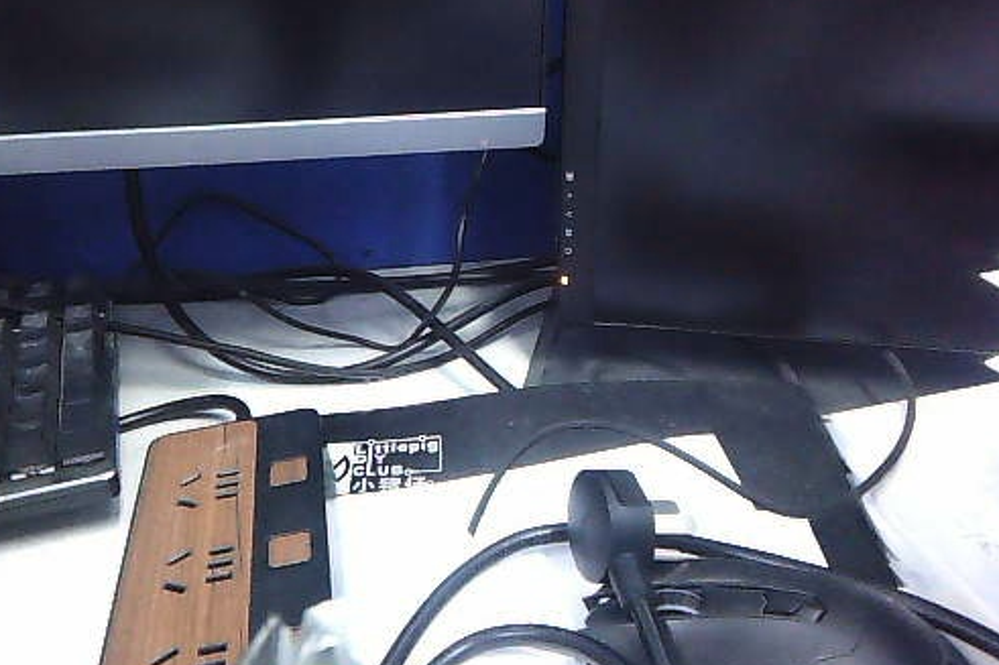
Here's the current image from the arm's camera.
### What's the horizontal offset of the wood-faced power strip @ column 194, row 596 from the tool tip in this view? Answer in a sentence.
The left/right displacement of the wood-faced power strip @ column 194, row 596 relative to the tool tip is 5.1 centimetres left.

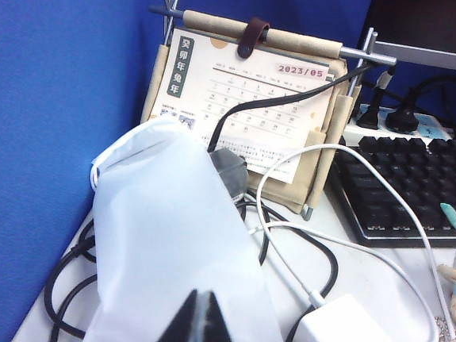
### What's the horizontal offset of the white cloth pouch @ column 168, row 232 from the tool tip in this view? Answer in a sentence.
The left/right displacement of the white cloth pouch @ column 168, row 232 relative to the tool tip is 3.6 centimetres left.

